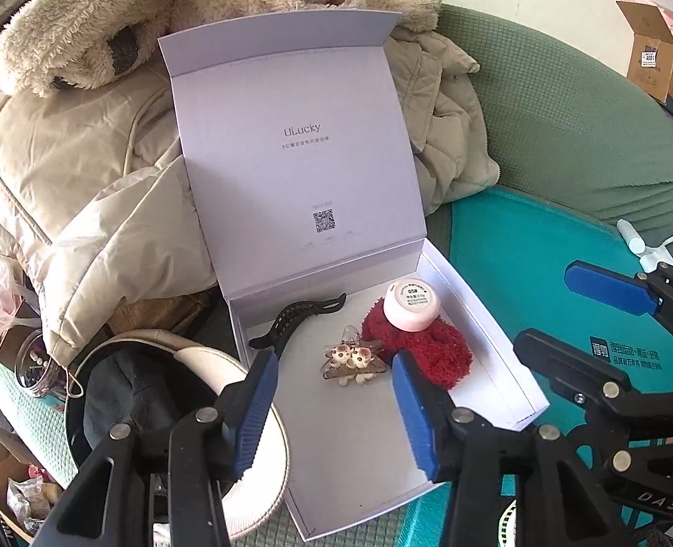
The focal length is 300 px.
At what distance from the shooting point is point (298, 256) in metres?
0.29

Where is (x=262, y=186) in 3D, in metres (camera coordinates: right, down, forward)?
(-0.067, -0.079, 0.262)

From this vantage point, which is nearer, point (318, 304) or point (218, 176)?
point (218, 176)

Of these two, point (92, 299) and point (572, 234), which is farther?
point (572, 234)

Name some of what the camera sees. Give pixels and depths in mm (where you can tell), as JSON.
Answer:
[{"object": "fuzzy dark red scrunchie", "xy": [431, 345], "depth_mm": 246}, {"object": "pale lilac cardboard gift box", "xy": [482, 321], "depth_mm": 270}, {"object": "small round pink jar", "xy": [412, 304], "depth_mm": 258}, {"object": "teal mat", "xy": [527, 262], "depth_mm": 384}, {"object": "small glass jar", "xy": [37, 370]}, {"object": "green textured sofa cover", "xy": [586, 119]}]

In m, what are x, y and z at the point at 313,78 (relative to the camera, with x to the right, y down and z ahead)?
(-0.022, -0.192, 0.254)

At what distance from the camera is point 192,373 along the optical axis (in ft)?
0.77

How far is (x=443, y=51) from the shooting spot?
35.6cm

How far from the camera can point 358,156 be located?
28.4cm

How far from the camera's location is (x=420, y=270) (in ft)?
1.17

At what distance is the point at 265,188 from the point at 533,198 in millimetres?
514

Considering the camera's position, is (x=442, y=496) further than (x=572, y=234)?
No

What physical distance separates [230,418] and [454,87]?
1.829ft

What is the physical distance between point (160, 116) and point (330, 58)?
17.9 cm

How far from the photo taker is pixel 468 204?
46.6 cm

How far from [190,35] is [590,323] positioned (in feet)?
1.86

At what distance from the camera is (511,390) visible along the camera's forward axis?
0.24m

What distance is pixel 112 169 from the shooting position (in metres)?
0.21
